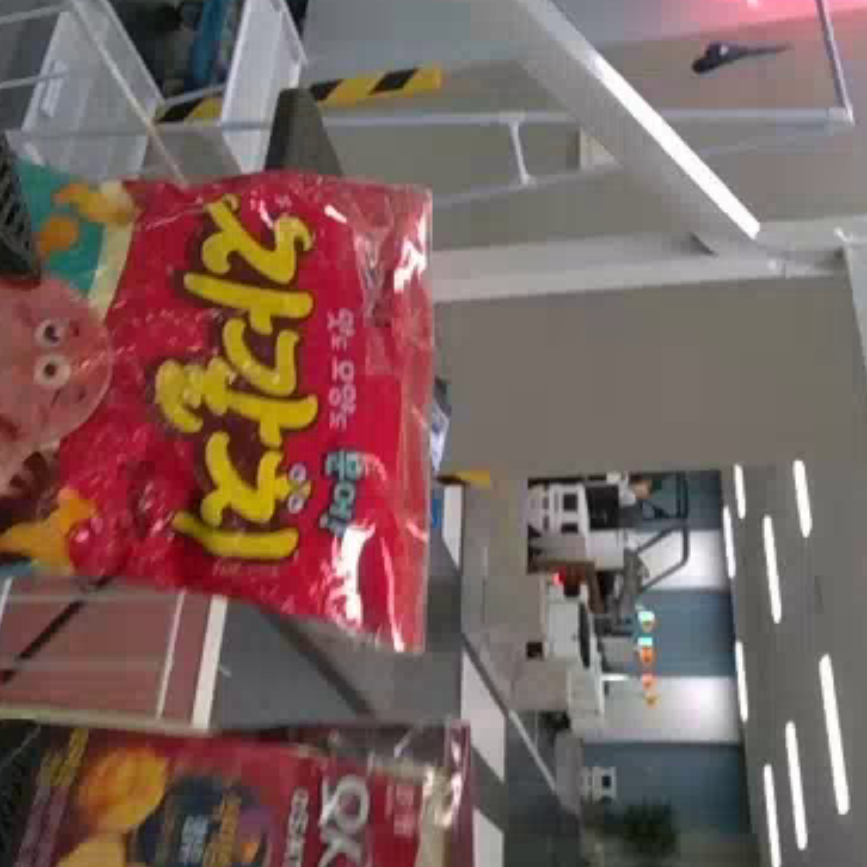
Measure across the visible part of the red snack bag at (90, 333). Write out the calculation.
Real size ≈ 12.7 cm
Endpoints: (78, 571), (98, 190)
Apparent size = sqrt((98 - 78)^2 + (571 - 190)^2) = 382 px
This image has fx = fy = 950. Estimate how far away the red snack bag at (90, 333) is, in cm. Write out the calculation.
Depth = focal length * real size / apparent size = 950 * 12.7 / 382 = 31.6 cm
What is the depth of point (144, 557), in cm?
30.1
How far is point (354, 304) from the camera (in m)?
0.342
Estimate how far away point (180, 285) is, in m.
0.310
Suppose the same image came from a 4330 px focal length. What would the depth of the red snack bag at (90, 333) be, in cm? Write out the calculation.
Depth = focal length * real size / apparent size = 4330 * 12.7 / 382 = 144.0 cm
